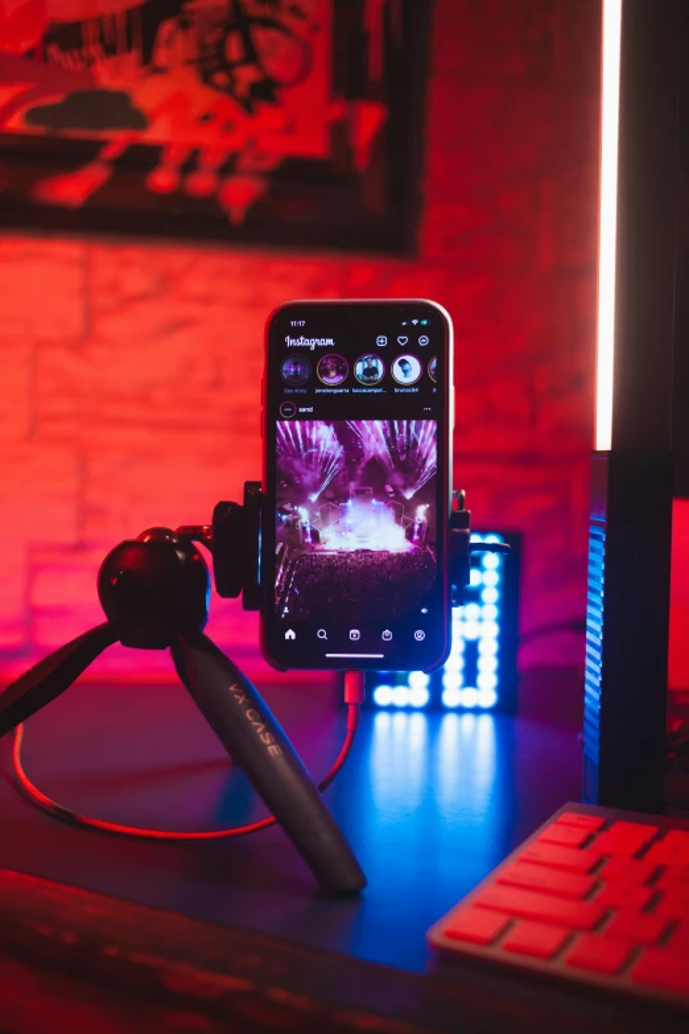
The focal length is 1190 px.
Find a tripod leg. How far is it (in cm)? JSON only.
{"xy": [267, 759], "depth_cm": 41.9}
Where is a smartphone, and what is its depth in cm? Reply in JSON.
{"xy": [357, 483], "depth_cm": 50.1}
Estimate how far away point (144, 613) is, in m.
0.45
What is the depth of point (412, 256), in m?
0.68
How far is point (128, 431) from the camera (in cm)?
67.0
